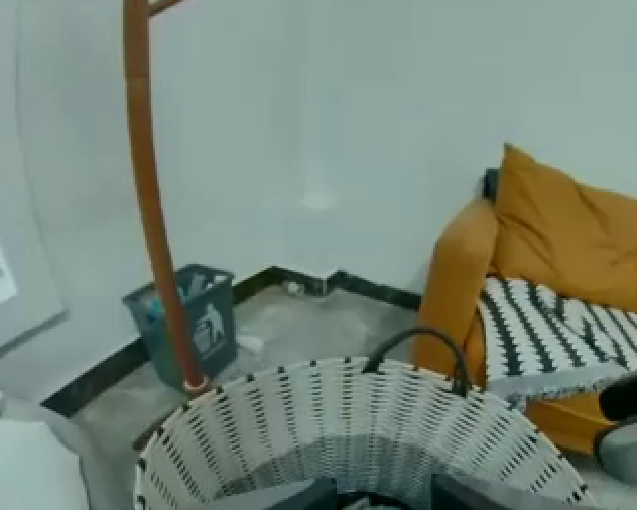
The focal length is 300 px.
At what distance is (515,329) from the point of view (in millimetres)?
489

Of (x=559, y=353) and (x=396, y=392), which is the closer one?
(x=396, y=392)

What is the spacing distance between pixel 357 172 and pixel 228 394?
1011 millimetres

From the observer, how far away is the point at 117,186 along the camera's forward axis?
76.6 cm

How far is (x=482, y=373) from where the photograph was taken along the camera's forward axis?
1.523 feet

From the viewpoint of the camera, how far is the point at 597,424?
352 millimetres

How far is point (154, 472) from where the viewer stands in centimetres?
23.0

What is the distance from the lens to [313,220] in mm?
1285

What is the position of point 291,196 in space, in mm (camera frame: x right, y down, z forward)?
(-114, -244, 1314)

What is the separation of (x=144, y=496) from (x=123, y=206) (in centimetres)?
77.0

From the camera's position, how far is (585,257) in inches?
23.56

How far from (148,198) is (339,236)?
3.076 feet

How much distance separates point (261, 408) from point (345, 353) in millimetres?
696

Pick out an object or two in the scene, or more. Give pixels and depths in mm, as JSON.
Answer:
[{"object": "basket", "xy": [331, 428], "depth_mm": 367}, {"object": "small bin", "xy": [208, 325], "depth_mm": 808}, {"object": "wooden coat stand", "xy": [144, 117], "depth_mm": 377}]

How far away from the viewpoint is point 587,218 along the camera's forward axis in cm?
61.8

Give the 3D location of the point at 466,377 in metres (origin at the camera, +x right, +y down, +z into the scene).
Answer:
(0.170, 0.139, 0.305)

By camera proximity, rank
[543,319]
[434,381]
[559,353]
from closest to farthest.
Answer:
[434,381], [559,353], [543,319]

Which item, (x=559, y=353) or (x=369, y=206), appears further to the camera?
(x=369, y=206)
